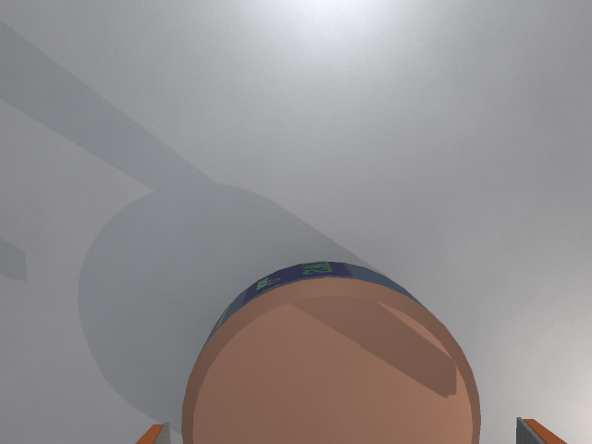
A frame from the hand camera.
Determine whether the can located at column 329, row 366 is located at a distance greater than 8 inches from the camera. (yes/no) Answer: No.
Determine whether the surface at column 403, row 327 is located at a distance greater than 2.2 inches from the camera. (yes/no) Answer: Yes.
Determine whether the surface at column 494, row 193 is located at a distance greater than 3 inches from the camera. (yes/no) Answer: Yes.
Determine whether the surface at column 265, row 310 is located at a distance greater than 3 inches from the camera. (yes/no) Answer: Yes.
Determine whether the surface at column 508, row 290 is located at a distance greater than 9 inches from the camera. (yes/no) Answer: No.
Determine whether the surface at column 526, row 3 is located at a distance greater than 3 inches from the camera. (yes/no) Answer: Yes.
